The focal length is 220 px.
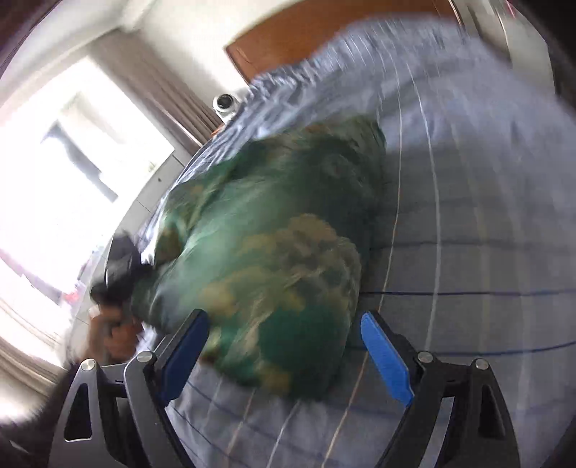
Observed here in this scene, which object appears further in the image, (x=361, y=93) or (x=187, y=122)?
(x=187, y=122)

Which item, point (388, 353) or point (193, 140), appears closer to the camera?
point (388, 353)

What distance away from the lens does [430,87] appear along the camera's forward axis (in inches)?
12.10

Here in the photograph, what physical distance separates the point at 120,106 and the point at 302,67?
1.863 metres

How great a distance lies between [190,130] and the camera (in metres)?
1.845

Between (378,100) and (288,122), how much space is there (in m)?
0.254

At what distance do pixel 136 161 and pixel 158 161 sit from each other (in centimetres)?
28.0

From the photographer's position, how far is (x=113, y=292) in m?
0.196

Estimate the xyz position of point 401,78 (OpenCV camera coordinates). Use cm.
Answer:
(32.8, -47.2, 40.9)

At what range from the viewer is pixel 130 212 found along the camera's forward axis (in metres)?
1.644

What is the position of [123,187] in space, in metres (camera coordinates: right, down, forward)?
(-1.850, -0.720, 2.008)

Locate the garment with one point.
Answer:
(273, 252)

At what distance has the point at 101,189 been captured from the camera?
6.166 ft

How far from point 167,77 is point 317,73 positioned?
1.727 m

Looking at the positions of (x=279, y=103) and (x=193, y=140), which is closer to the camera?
(x=279, y=103)

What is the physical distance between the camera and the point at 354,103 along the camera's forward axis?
0.419 meters

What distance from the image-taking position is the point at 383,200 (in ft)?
0.666

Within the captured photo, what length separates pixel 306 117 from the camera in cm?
49.4
